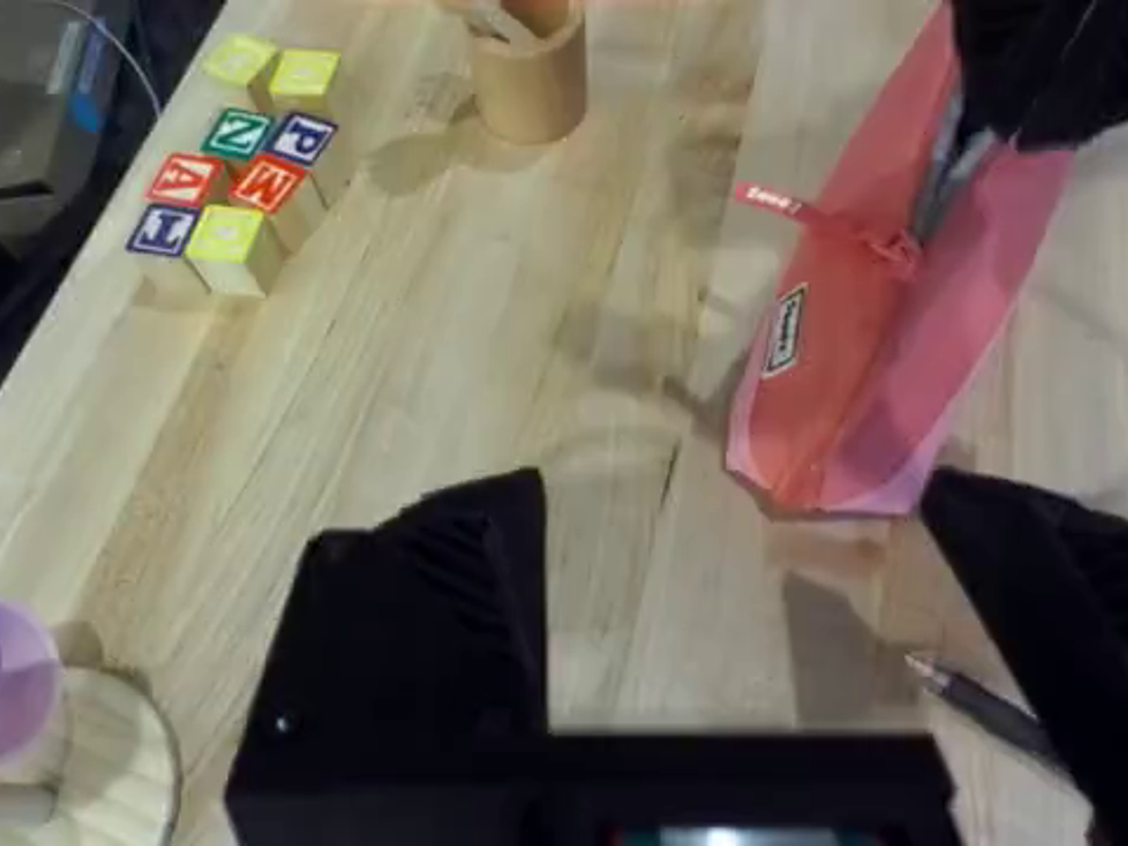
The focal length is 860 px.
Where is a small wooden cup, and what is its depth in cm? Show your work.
Position in the image: (529, 78)
Edges: (473, 71), (586, 71)
Span in pixels = 586 - 473 = 113 px
Actual span ~ 5.6 cm
Distance from the camera = focal length * actual span / span in pixels = 860 * 5.6 / 113 = 42.6 cm
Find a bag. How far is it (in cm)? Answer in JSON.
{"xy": [884, 320], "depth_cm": 28.4}
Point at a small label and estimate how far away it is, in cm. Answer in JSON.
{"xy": [790, 306], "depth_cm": 33.6}
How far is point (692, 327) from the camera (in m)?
0.39
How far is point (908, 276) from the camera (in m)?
0.28
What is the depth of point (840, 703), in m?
0.32
